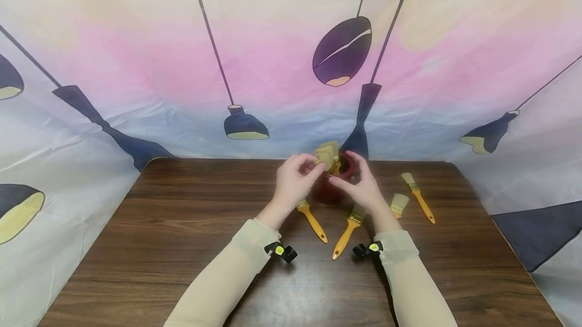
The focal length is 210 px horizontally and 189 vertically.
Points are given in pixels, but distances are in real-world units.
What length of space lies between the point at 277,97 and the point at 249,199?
0.320 meters

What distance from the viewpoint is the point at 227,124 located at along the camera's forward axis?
0.529m

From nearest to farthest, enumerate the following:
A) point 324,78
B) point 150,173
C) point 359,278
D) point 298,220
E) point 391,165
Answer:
point 324,78, point 359,278, point 298,220, point 150,173, point 391,165

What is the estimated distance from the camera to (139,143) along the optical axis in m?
0.629

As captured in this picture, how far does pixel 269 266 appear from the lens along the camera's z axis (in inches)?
18.85

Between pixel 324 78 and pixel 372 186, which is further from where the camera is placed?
pixel 372 186

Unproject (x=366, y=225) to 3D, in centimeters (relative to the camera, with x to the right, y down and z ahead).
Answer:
(17.7, 17.8, 54.8)

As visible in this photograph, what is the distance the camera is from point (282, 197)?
0.419 meters

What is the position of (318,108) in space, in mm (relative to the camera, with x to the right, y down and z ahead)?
(48, -139, 490)

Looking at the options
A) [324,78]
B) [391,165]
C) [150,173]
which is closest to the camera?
[324,78]

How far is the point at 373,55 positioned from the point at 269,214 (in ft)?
1.250

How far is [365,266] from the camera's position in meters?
0.480

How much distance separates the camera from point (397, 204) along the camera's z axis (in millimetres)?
577

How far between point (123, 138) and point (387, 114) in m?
0.693

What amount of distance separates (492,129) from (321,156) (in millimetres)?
424

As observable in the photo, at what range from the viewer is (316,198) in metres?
0.601

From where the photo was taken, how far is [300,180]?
16.92 inches

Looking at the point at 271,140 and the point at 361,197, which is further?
the point at 271,140

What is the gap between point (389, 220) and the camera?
17.93 inches

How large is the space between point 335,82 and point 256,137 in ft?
0.859

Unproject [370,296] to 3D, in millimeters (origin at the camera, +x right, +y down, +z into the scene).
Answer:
(149, 302, 435)

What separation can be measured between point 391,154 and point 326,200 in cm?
25.9

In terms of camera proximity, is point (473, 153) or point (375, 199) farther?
point (473, 153)
